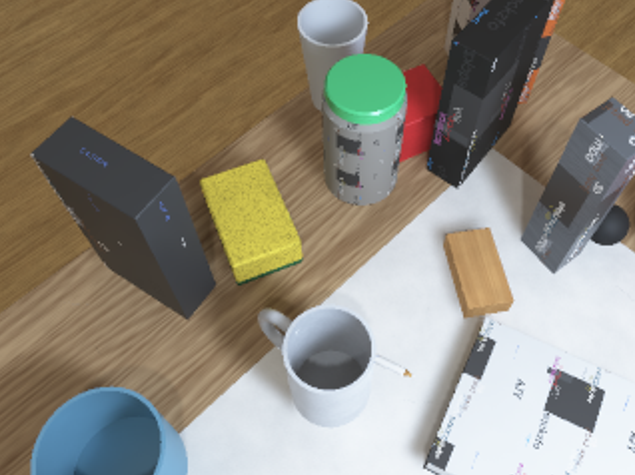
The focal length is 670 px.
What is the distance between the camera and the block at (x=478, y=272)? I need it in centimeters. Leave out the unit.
58.1
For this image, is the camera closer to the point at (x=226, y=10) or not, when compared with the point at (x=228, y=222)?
No.
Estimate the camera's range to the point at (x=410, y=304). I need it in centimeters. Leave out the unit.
59.4
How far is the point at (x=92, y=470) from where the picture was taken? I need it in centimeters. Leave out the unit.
53.3
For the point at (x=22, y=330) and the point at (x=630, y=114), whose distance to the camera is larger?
point at (x=22, y=330)
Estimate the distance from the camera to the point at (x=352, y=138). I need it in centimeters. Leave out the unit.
54.8
